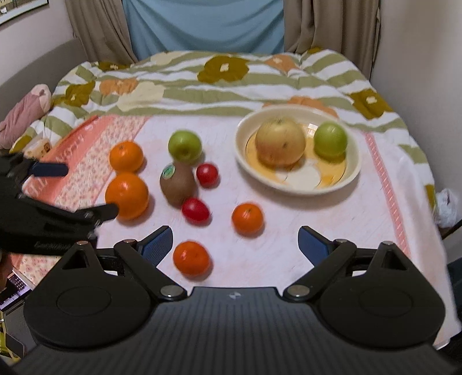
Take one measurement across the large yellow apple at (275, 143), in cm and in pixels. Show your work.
Physical span ≈ 7.1 cm
Edge pixels: (255, 143), (305, 143)
Span in the image = 305 − 255 = 50 px
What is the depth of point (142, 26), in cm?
121.9
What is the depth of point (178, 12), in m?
1.153
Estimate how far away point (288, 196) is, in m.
0.284
